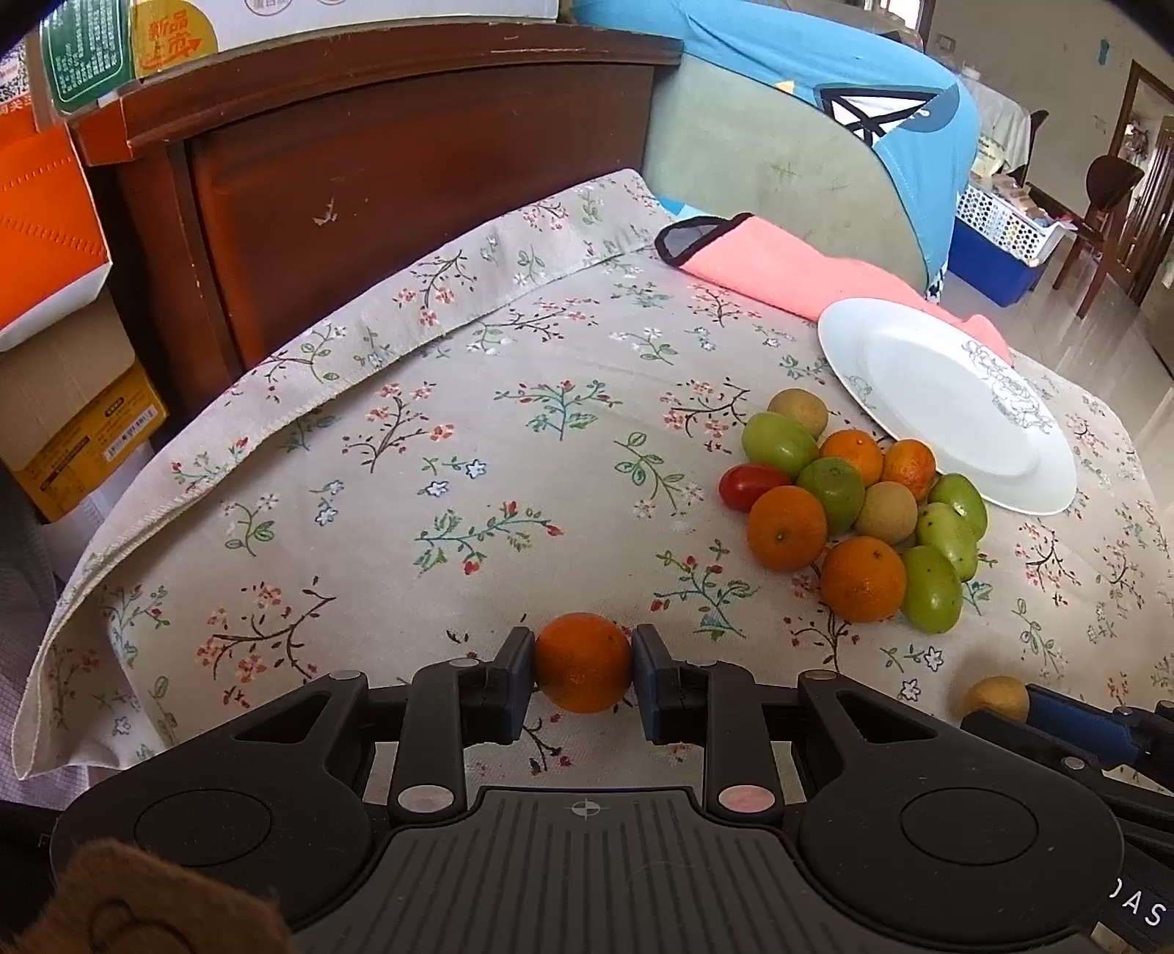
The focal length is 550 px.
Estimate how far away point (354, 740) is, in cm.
8.0
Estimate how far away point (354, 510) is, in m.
0.208
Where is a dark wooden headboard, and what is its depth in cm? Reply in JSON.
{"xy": [381, 147], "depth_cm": 23.0}
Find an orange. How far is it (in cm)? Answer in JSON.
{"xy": [584, 663], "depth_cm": 13.3}
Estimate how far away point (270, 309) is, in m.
0.232
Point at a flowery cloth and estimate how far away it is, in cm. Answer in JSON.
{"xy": [442, 477], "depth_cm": 22.3}
